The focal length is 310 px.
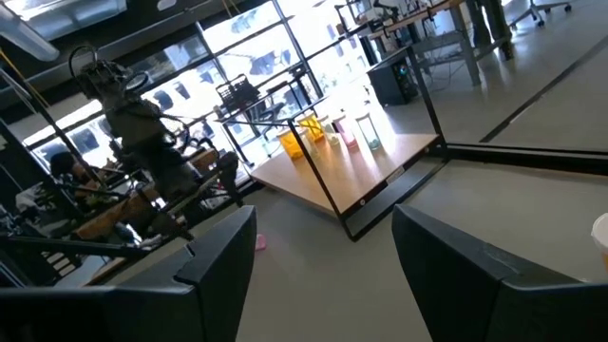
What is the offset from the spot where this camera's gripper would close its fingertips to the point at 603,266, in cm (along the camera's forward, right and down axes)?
(12.6, 22.1, 5.6)

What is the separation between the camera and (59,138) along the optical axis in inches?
107.41

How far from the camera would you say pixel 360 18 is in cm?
327.5

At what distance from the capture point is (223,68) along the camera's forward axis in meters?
3.371

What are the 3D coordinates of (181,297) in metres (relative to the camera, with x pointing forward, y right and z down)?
(0.051, -0.020, 0.021)

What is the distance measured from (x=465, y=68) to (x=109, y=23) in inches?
146.11

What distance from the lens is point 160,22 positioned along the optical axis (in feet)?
10.424

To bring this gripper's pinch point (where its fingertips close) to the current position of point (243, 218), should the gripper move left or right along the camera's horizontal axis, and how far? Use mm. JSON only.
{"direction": "left", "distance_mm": 28}

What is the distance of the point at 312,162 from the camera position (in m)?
0.521

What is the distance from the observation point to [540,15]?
11.692 ft

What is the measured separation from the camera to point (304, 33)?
340.5cm

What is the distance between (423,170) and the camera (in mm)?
477

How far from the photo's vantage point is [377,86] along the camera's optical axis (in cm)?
335.0

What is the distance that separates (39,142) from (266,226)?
3.200 meters

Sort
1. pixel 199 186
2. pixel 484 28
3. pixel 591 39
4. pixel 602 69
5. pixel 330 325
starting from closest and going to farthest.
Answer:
pixel 330 325
pixel 199 186
pixel 602 69
pixel 591 39
pixel 484 28

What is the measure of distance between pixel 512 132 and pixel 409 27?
211.0 cm

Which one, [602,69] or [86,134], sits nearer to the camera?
[602,69]

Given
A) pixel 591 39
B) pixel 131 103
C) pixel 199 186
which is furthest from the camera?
pixel 591 39

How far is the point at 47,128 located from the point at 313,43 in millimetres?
2734

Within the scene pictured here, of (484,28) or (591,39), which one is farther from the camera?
(484,28)

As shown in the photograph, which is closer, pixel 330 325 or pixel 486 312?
pixel 486 312

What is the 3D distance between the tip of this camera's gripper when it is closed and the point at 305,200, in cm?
39.3

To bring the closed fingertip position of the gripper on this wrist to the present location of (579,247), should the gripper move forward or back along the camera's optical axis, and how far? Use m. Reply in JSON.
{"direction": "forward", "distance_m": 0.147}

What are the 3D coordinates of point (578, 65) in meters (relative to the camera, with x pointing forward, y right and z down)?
(2.239, 2.020, -0.761)

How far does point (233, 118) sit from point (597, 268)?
3422 millimetres

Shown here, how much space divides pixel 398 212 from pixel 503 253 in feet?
0.120

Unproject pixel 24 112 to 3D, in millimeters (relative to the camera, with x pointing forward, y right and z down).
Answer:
(2726, -2481, -503)
